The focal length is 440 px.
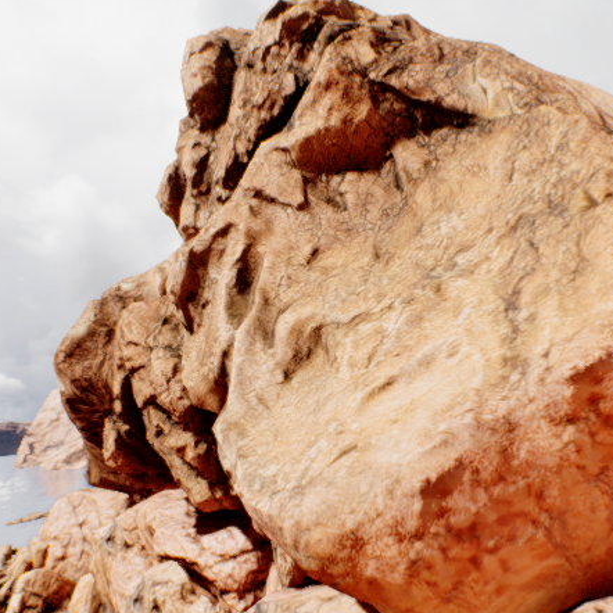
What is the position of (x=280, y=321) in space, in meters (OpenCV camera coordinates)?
(-0.62, 0.39, 10.57)

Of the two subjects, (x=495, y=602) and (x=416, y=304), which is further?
(x=416, y=304)

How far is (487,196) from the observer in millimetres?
12677

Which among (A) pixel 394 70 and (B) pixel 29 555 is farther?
(B) pixel 29 555

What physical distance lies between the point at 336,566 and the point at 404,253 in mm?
8024

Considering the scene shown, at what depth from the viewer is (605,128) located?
1574 cm

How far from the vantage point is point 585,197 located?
424 inches

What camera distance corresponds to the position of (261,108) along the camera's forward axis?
1692 cm

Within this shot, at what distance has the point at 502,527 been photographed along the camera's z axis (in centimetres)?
707

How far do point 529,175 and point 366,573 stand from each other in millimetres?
11054

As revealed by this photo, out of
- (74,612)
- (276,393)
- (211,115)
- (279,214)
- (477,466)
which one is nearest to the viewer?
(477,466)

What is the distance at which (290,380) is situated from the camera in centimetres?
996

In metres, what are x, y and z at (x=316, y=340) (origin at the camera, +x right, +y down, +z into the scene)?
(0.23, 0.83, 10.19)

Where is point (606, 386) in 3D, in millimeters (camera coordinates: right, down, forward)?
(4877, 1326, 7175)

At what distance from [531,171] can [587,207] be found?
2.68 meters

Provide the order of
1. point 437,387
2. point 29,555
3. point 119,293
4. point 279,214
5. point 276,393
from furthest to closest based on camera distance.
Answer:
point 29,555 → point 119,293 → point 279,214 → point 276,393 → point 437,387

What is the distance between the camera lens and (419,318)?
961 centimetres

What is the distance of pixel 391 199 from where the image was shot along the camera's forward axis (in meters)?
14.9

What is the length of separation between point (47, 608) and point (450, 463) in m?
38.1

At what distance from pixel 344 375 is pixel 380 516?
3.26m

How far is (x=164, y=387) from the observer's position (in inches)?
552

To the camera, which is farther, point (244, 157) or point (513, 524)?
point (244, 157)

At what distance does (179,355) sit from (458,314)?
9.60 meters
